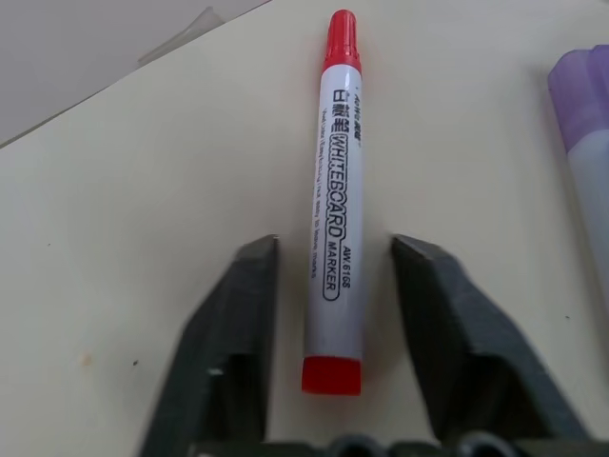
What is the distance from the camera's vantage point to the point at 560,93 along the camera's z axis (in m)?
0.118

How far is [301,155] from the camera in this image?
113 millimetres

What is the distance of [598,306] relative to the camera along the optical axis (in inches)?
3.70

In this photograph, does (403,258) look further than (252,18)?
No

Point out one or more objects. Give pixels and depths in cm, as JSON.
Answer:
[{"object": "red marker", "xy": [334, 219], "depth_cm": 10.3}]

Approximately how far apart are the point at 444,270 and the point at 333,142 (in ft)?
0.162

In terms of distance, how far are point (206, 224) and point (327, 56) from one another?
0.069 meters

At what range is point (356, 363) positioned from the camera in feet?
0.291

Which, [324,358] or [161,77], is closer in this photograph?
[324,358]

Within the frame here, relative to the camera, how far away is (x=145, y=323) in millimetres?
96

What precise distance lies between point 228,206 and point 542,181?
92 mm

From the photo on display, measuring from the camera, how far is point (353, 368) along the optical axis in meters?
0.088

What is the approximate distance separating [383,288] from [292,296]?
0.023 metres

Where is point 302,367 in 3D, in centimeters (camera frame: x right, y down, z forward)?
(0.0, 3.3, 9.0)

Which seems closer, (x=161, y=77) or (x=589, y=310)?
(x=589, y=310)

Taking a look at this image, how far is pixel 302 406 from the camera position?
0.084 meters

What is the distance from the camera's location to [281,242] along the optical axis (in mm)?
100

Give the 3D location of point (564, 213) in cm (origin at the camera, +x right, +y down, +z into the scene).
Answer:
(7.3, -0.4, 10.4)
